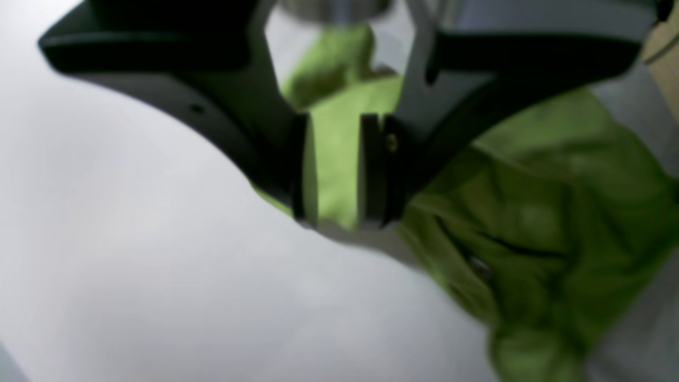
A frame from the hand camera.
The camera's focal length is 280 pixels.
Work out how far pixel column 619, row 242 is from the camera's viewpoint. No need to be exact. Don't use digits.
twenty-two centimetres
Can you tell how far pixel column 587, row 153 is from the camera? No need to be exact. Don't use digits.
twenty-two centimetres
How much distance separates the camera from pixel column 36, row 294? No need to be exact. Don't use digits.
twenty-one centimetres
